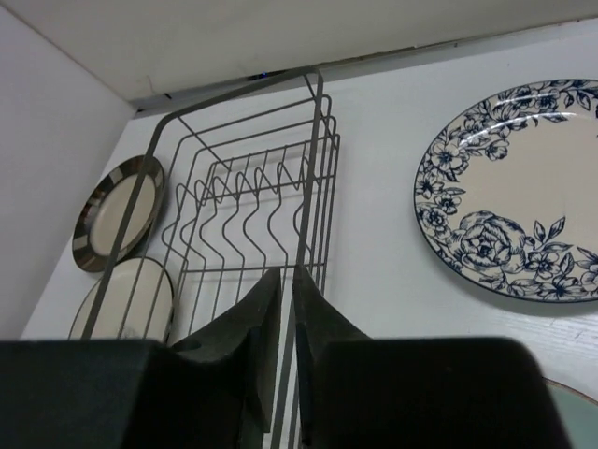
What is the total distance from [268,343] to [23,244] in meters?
0.788

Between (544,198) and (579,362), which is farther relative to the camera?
(544,198)

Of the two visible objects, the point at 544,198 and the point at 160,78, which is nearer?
the point at 544,198

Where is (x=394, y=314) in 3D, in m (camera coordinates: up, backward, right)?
(-0.083, -0.350, 0.089)

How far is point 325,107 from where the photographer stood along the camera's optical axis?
0.524 m

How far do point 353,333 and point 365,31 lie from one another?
0.516 metres

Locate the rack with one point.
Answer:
(245, 93)

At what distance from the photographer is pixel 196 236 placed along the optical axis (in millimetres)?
533

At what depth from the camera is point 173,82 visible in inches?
28.55

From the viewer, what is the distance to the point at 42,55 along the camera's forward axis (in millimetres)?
693

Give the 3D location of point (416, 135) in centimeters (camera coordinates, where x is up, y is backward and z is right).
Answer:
(10.6, -42.7, 13.4)

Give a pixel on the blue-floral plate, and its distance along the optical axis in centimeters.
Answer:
(523, 206), 32.9 centimeters

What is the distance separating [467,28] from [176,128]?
0.509 metres

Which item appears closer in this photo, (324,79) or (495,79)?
(495,79)

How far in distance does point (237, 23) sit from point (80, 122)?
42.2 centimetres

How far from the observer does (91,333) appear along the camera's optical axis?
0.522 metres

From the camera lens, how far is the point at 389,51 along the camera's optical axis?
518 millimetres

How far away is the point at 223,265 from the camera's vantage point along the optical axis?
48.1 cm

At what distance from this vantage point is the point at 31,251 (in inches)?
27.31
